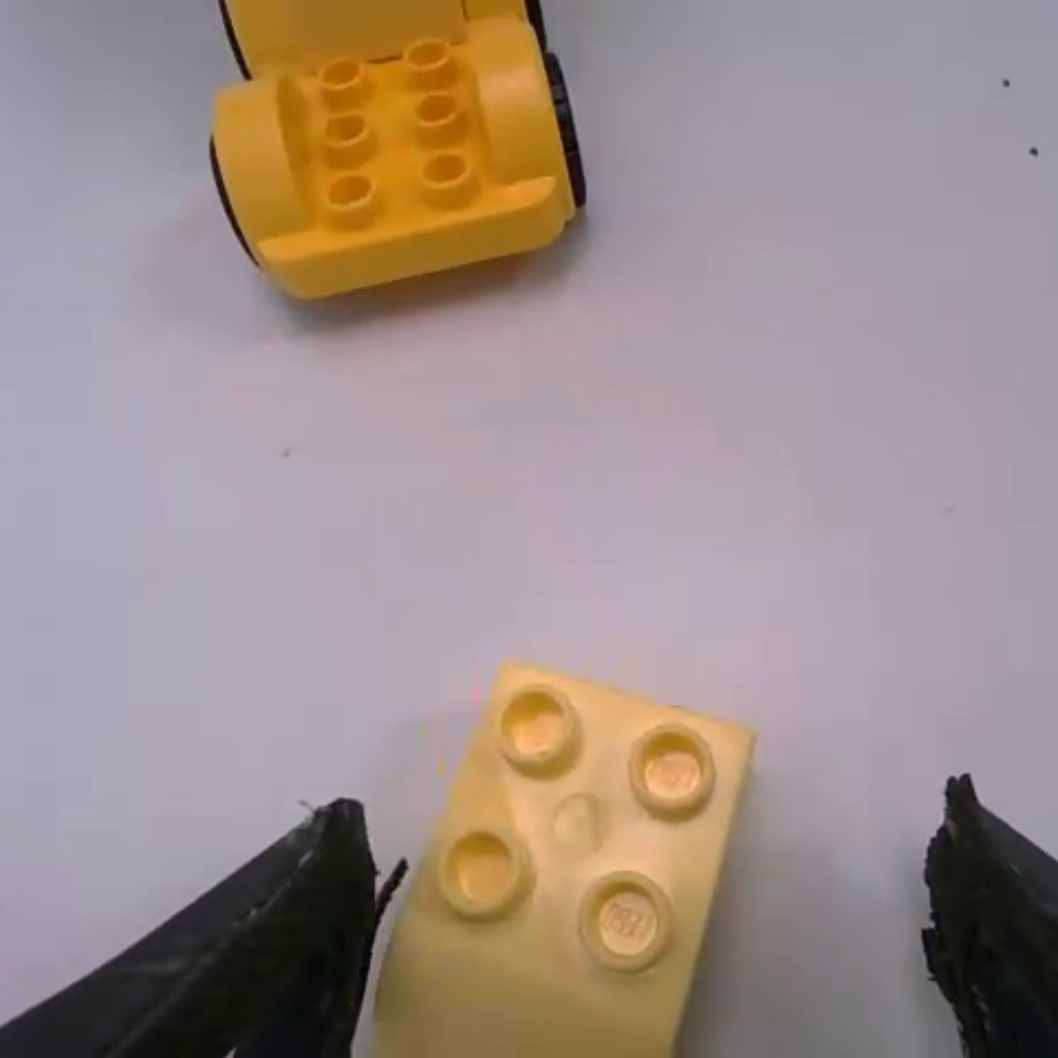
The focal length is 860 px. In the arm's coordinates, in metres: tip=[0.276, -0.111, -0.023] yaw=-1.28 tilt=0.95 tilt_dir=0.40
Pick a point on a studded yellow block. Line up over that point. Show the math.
Studded yellow block: at (549, 931)
Spot straight below the gripper: (644, 849)
Error right in the image ≈ -0.010 m
Error up in the image ≈ -0.009 m
Image right, in the arm's axes = (cos(yaw), sin(yaw)) = (cos(-1.28), sin(-1.28)) = (0.287, -0.958)
Image up, in the arm's axes = (-sin(yaw), cos(yaw)) = (0.958, 0.287)
Move = error right · image right + error up · image up = -0.010 · (0.287, -0.958) + (-0.009) · (0.958, 0.287) = (-0.011, 0.007) m
Goal = tip + move = (0.276, -0.111) + (-0.011, 0.007) = (0.265, -0.104) m
Length of the move = √((-0.011)² + 0.007²) = 0.013 m
Lined up before the move (within 0.02 m)? 0.013 < 0.02, so yes
